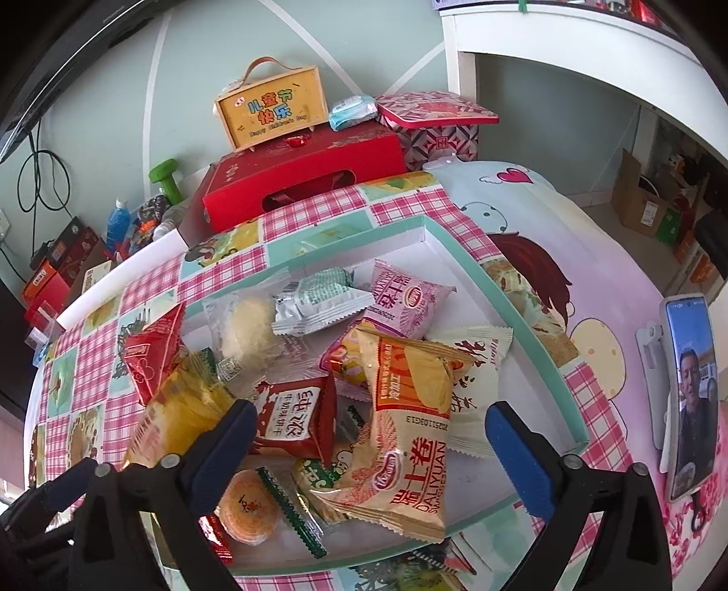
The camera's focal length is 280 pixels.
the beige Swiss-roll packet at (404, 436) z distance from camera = 10.7 cm.
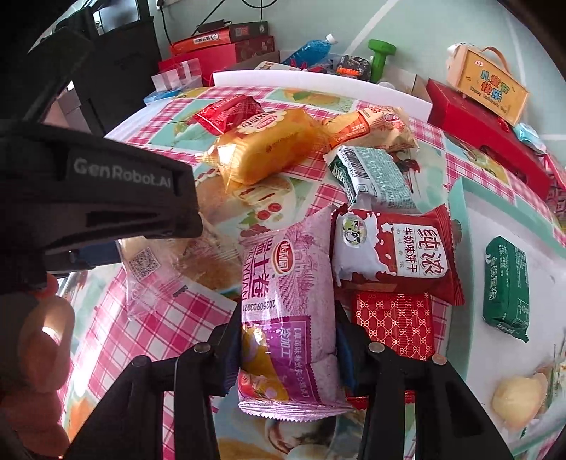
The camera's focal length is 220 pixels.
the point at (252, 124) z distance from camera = 15.4 cm.
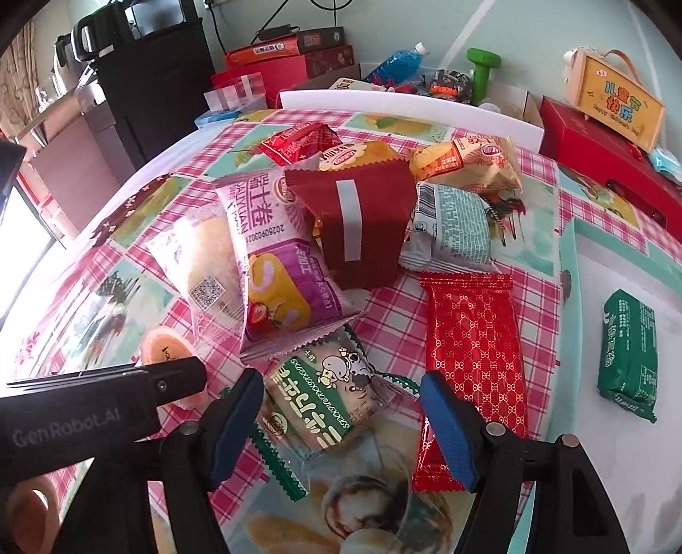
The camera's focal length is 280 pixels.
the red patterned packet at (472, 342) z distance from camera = 13.1 cm.
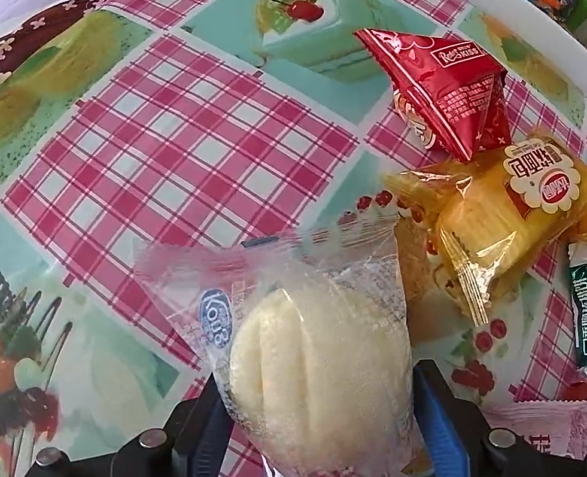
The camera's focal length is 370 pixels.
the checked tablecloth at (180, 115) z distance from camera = 15.9 cm.
